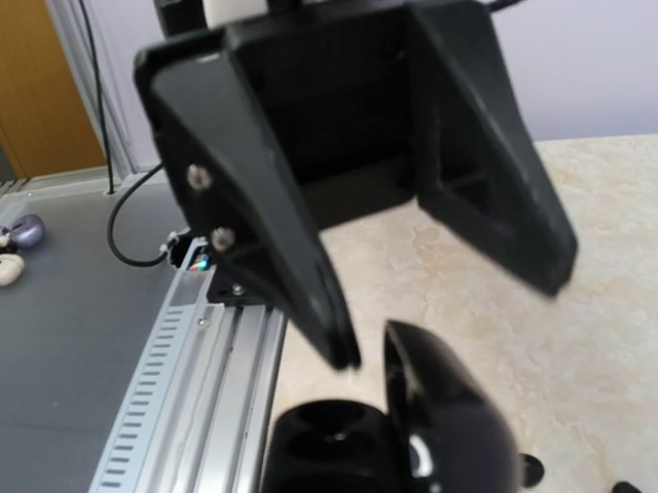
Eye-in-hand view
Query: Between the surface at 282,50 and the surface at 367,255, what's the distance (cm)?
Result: 40.7 centimetres.
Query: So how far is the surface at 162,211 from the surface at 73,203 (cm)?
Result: 17.7 centimetres.
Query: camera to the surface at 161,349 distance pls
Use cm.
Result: 46.6 centimetres.
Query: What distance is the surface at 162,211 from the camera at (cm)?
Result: 67.1 centimetres.
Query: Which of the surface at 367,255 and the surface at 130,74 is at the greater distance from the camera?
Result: The surface at 130,74.
